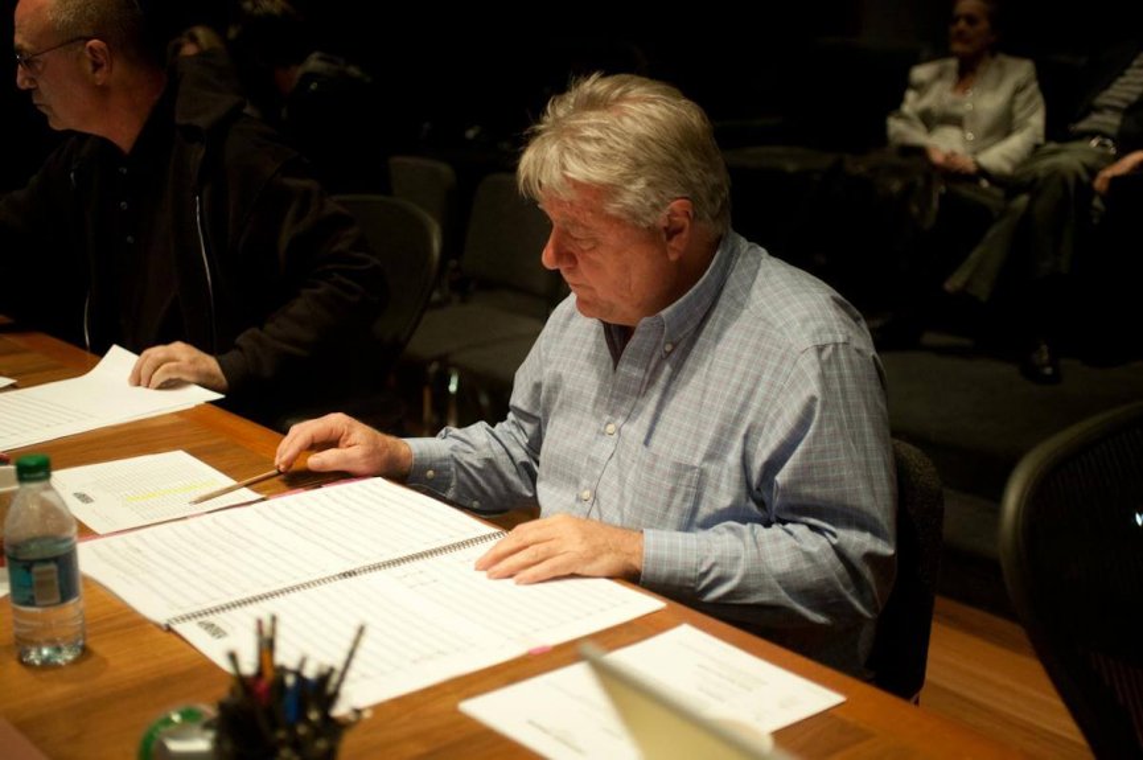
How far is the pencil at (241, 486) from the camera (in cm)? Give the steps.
Opposite edges: (190, 503), (281, 471)
Actual span parallel to the image plane ≈ 13.3 cm
Span in pixels = √((281 - 190)² + (503 - 471)²) = 96 px
Focal length ≈ 1220 px
Distance = focal length · actual span / span in pixels = 1220 · 13.3 / 96 = 169.0 cm
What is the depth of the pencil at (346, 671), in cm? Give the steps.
Opposite edges: (361, 624), (332, 708)
Actual span parallel to the image plane ≈ 6.1 cm
Span in pixels = √((361 - 332)² + (708 - 624)²) = 89 px
Distance = focal length · actual span / span in pixels = 1220 · 6.1 / 89 = 83.6 cm
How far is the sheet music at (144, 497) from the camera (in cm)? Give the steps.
Opposite edges: (77, 519), (252, 489)
Actual span parallel to the image plane ≈ 24.6 cm
Span in pixels = √((252 - 77)² + (519 - 489)²) = 178 px
Distance = focal length · actual span / span in pixels = 1220 · 24.6 / 178 = 168.6 cm
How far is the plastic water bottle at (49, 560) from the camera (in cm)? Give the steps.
Opposite edges: (33, 454), (50, 667)
Actual span parallel to the image plane ≈ 20.4 cm
Span in pixels = √((50 - 33)² + (667 - 454)²) = 214 px
Distance = focal length · actual span / span in pixels = 1220 · 20.4 / 214 = 116.3 cm
